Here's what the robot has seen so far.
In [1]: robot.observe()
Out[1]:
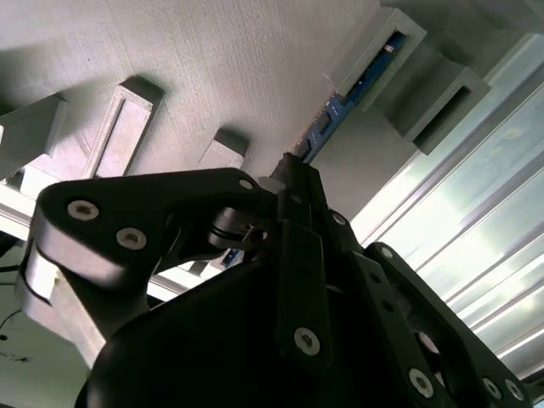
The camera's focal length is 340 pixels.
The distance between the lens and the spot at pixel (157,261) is 7 cm.
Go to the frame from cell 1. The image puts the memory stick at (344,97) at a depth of 14 cm.
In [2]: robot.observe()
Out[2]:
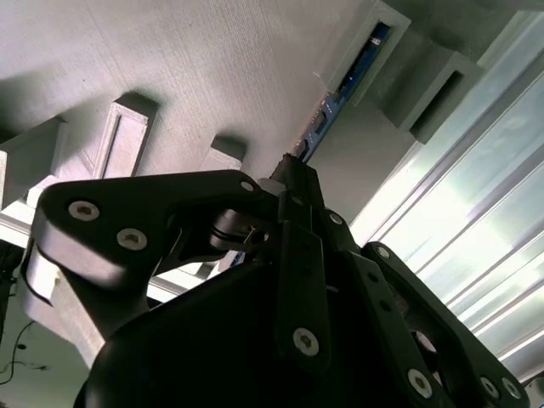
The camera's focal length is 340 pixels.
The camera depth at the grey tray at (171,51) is 15 cm.
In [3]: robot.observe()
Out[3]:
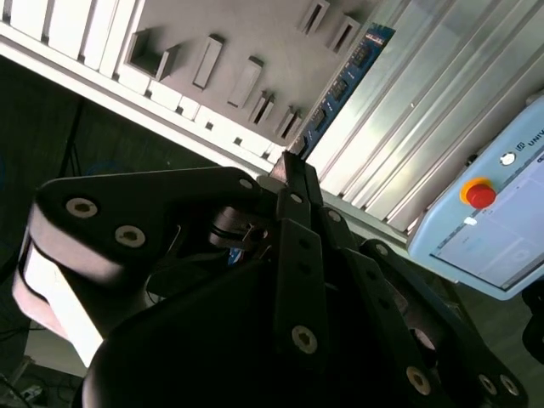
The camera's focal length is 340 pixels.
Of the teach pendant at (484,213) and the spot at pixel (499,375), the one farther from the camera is the teach pendant at (484,213).
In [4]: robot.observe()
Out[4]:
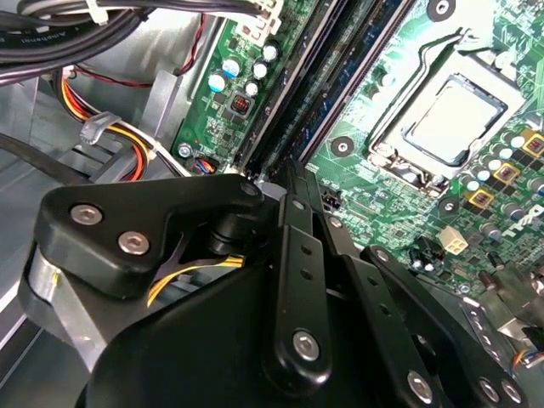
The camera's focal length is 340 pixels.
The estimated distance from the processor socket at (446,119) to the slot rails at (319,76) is 7 cm.
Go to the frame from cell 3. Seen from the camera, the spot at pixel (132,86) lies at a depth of 39 cm.
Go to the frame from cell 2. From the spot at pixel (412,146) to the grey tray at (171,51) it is 12 cm.
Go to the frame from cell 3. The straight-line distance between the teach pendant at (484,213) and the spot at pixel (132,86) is 46 cm.
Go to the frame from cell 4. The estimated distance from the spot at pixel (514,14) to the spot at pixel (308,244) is 14 cm.
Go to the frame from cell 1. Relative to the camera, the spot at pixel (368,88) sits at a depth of 13 cm.
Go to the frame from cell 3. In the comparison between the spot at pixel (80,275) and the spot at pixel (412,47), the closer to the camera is the spot at pixel (80,275).
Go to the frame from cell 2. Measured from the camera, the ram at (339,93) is 14 cm away.
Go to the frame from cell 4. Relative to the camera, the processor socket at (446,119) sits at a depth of 16 cm.
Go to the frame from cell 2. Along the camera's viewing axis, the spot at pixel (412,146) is 17 cm out.
